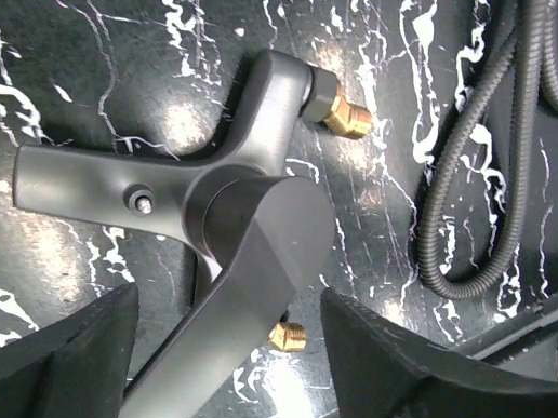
how far ahead along the gripper direction is the dark grey forked fitting seen at (257, 227)
Give it in centimeters. Use a full sentence. -> The remaining forward travel before the fingers are even with the dark grey forked fitting seen at (257, 227) is 2.9 cm.
Am I, at my fingertips, closer than 13 cm to the coiled hose seen at (529, 46)? Return a boolean. -> false
Should the hand be moved left or right to match up with the dark grey forked fitting seen at (257, 227)? Use a full sentence. -> Relative to the end effector, the dark grey forked fitting seen at (257, 227) falls on the right.
